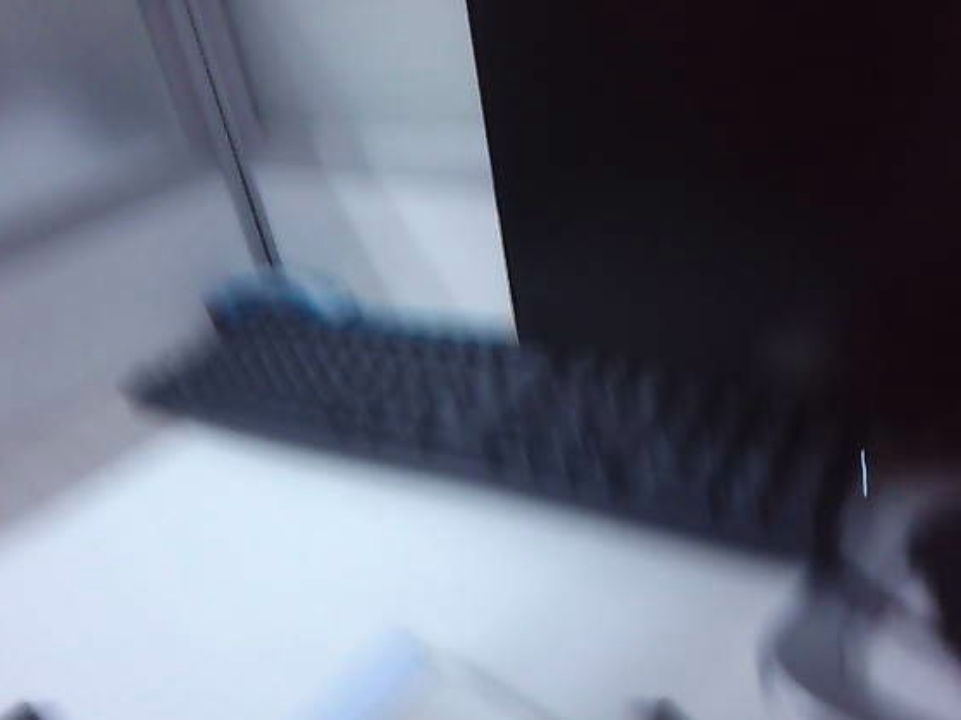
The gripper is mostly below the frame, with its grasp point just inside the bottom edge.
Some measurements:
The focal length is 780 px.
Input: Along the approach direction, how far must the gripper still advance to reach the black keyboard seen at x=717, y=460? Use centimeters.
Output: About 21.9 cm
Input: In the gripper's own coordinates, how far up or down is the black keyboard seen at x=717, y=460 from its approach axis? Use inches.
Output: Down 4.5 in
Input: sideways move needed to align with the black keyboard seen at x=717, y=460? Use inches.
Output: Right 5.2 in
